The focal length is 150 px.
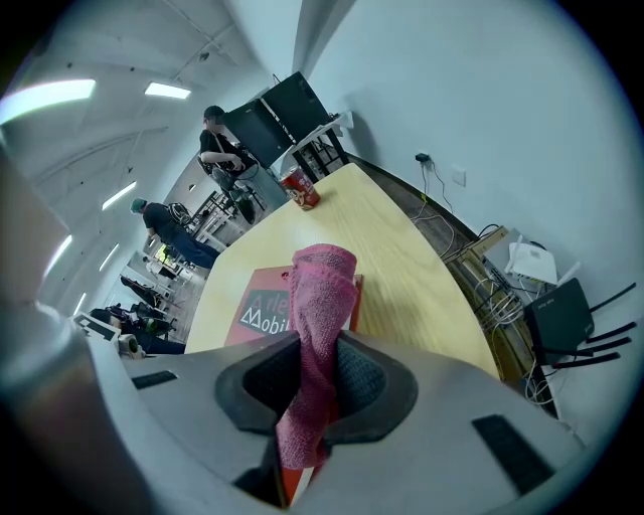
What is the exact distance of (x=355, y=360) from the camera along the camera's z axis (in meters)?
0.071

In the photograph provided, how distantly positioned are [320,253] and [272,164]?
1.112 metres

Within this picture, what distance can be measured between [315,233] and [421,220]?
105.3 centimetres

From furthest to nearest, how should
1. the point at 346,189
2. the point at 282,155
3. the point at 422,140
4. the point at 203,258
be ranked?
the point at 203,258 → the point at 282,155 → the point at 422,140 → the point at 346,189

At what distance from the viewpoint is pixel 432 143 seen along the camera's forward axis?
603 mm

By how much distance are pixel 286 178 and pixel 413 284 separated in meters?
0.274

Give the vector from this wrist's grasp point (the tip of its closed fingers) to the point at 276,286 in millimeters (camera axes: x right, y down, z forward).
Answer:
(-49, -10, 78)

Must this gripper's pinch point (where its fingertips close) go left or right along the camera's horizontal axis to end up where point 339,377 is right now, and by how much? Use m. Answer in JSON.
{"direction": "right", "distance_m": 0.019}

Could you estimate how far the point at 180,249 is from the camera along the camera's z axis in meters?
1.730

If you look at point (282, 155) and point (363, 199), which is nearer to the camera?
point (363, 199)

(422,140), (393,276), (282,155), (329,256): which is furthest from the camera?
(282,155)

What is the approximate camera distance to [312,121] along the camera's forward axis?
101.7 centimetres

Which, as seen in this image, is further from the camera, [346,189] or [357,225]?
[346,189]

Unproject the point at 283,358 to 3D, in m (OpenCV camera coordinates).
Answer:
(-0.020, 0.059, 0.072)

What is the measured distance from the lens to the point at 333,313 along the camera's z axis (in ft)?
0.305

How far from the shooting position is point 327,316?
0.092 meters

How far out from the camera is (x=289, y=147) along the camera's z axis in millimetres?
1084

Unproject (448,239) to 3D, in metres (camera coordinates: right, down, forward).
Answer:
(0.812, -0.077, 0.796)

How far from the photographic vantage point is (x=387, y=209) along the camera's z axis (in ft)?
0.665

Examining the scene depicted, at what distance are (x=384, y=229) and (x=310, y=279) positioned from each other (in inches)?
5.21

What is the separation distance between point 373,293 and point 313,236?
14.8cm

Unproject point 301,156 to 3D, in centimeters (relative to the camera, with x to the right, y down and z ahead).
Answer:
(-19.6, -97.7, 139.4)

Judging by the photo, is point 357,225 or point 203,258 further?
point 203,258

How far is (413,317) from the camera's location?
0.378ft

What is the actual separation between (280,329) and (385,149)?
1524mm

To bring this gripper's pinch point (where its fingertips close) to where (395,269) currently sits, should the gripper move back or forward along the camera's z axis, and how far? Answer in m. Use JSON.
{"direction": "forward", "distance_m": 0.043}

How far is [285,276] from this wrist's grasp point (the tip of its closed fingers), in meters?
0.091
